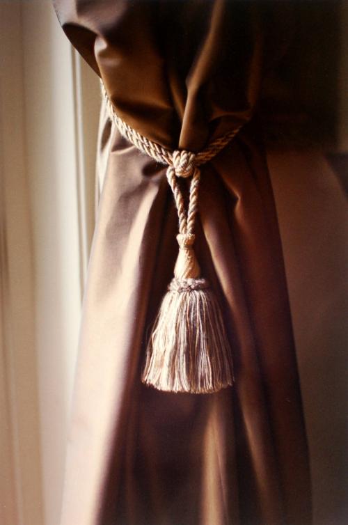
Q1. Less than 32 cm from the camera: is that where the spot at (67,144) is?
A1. Nope.

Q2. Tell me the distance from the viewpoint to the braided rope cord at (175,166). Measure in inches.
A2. About 19 in.

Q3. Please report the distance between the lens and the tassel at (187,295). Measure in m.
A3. The tassel at (187,295) sits about 0.48 m away.

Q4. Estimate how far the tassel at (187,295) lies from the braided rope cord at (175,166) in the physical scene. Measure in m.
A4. The distance is about 0.13 m.

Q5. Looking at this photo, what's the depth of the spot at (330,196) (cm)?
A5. 54 cm from the camera.

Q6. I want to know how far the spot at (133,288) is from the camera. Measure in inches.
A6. 19 in.

